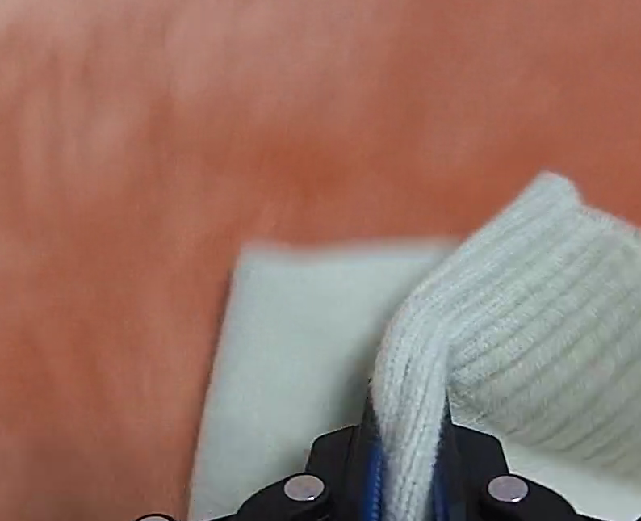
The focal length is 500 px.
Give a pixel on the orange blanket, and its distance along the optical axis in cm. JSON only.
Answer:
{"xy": [165, 143], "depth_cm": 16.6}

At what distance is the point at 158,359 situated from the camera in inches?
5.34

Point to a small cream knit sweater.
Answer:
(609,353)

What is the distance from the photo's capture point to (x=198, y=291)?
146 mm

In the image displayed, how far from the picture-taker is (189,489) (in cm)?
12.1

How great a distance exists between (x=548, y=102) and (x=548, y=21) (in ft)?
0.230

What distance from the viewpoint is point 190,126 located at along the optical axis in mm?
170

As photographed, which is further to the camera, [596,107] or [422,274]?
[596,107]

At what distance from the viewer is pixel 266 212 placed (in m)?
0.158

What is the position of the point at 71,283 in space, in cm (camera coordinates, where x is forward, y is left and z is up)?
(14.2, 7.9, -0.7)

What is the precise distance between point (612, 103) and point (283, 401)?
0.206 m

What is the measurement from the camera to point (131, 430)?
0.126 metres

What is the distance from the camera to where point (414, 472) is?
8.9cm

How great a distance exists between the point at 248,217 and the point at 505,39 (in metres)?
0.156

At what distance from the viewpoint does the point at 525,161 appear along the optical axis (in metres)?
0.180

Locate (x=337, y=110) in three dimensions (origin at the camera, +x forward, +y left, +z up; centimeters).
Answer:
(18.0, -0.5, 5.6)

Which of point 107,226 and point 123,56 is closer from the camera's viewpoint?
point 107,226

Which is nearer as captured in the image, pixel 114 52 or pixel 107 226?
pixel 107 226

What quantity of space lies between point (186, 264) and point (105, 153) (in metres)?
0.055
